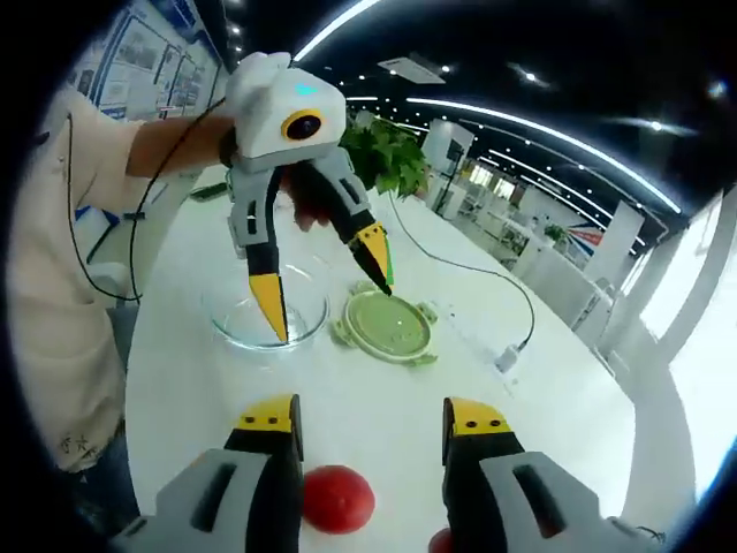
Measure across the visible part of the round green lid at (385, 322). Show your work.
Actual size ≈ 15.4 cm
Edges: (349, 304), (428, 343)
Apparent size = √((428 - 349)² + (343 - 304)²) = 88 px
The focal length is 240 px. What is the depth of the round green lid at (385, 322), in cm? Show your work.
Depth = focal length · actual size / apparent size = 240 · 15.4 / 88 = 42.0 cm
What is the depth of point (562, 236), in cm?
299.1
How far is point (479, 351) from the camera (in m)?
0.449
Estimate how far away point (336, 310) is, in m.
0.406
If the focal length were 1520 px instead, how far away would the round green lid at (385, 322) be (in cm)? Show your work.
Depth = focal length · actual size / apparent size = 1520 · 15.4 / 88 = 266.0 cm
